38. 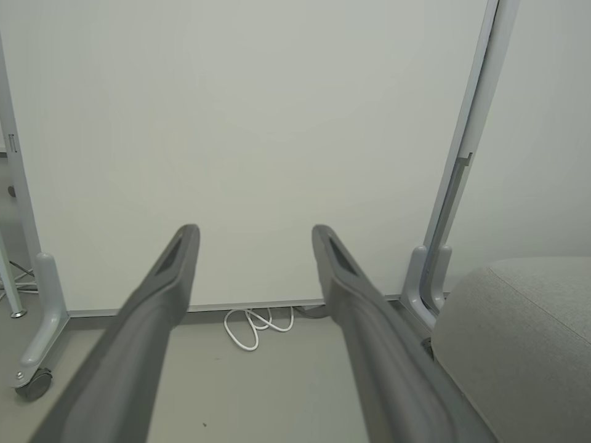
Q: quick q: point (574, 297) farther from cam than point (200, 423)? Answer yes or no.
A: no
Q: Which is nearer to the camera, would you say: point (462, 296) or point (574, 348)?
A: point (574, 348)
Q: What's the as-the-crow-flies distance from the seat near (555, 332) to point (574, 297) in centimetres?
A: 7.8 cm
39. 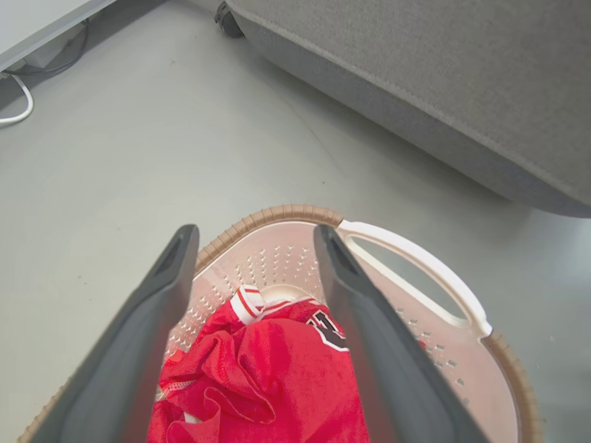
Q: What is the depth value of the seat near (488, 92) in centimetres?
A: 27.6 cm
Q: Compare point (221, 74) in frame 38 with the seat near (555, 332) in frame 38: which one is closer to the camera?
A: the seat near (555, 332) in frame 38
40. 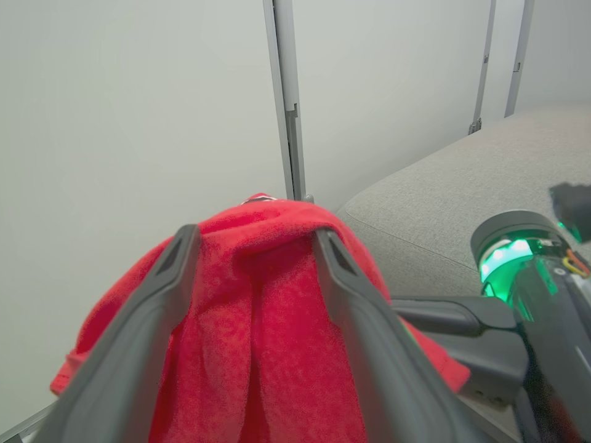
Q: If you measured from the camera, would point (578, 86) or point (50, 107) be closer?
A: point (50, 107)
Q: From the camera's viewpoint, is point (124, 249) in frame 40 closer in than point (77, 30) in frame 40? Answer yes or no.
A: no
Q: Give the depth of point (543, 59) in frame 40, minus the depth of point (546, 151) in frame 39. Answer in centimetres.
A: 92.0 cm
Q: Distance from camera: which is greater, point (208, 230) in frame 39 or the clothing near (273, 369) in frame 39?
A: point (208, 230) in frame 39
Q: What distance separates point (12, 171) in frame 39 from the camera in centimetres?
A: 39.2 cm
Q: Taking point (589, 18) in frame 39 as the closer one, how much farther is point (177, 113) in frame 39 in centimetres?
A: 25.9 cm
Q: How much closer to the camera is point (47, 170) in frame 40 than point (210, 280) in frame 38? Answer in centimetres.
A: 32.1 cm
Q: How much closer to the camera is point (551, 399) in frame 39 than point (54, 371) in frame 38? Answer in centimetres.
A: 30.1 cm
